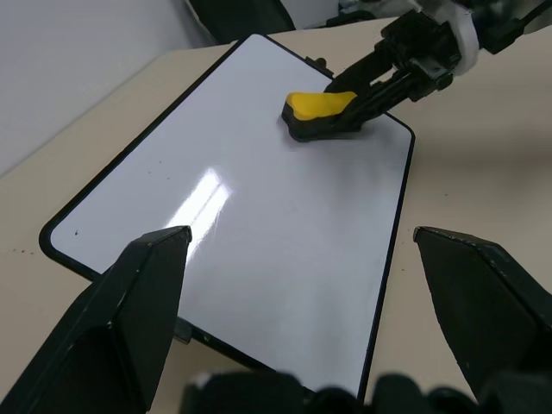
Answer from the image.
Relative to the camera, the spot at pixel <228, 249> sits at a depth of 0.20 meters.
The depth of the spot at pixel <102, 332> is 0.06 meters.
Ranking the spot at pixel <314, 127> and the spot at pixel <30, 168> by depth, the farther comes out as the spot at pixel <30, 168>.
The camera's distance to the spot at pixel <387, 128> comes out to 0.33 meters.
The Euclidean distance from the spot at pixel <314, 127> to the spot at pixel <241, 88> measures 0.07 meters.
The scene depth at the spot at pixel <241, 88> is 0.27 meters.
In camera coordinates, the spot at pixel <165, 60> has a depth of 0.76 meters.
